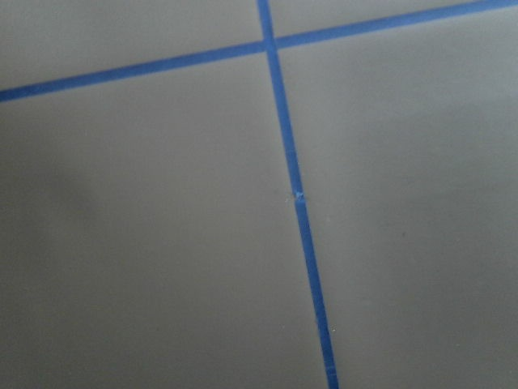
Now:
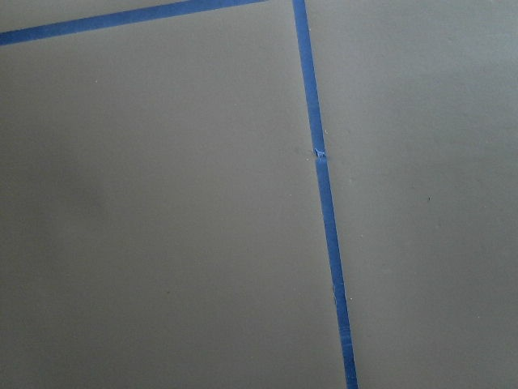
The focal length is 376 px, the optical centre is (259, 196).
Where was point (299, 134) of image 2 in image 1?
[278, 178]
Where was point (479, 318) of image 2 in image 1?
[457, 345]
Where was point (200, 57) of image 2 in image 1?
[183, 110]
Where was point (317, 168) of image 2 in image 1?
[296, 208]
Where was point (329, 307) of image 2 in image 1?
[312, 340]
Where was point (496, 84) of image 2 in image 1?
[461, 125]
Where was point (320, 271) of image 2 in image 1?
[303, 305]
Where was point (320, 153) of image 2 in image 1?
[298, 194]
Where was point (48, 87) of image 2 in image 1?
[41, 142]
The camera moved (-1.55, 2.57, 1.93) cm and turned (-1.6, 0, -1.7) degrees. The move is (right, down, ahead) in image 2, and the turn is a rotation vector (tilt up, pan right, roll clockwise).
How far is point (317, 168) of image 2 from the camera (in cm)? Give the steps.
Match in image 1: (296, 208)
Lens distortion: small
Corrected for the turn = (296, 208) rotated by (1.6, 0, 1.7) degrees = (296, 199)
Parallax in y = 199 - 168 = 31 px
Pixels from centre = 199 - 196 = 3 px
Depth = (focal length · move down - pixels from centre · move ahead) / parallax = (376 · 2.57 - 3 · 1.93) / 31 = (966.32 - 5.79) / 31 = 960.53 / 31 = 31.0 cm
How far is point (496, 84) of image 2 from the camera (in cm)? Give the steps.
Match in image 1: (461, 125)
Lens distortion: small
Corrected for the turn = (461, 125) rotated by (1.6, 0, 1.7) degrees = (464, 120)
Parallax in y = 120 - 84 = 36 px
Pixels from centre = 120 - 196 = -76 px
Depth = (focal length · move down - pixels from centre · move ahead) / parallax = (376 · 2.57 - (-76) · 1.93) / 36 = (966.32 - (-146.68)) / 36 = 1113 / 36 = 30.9 cm
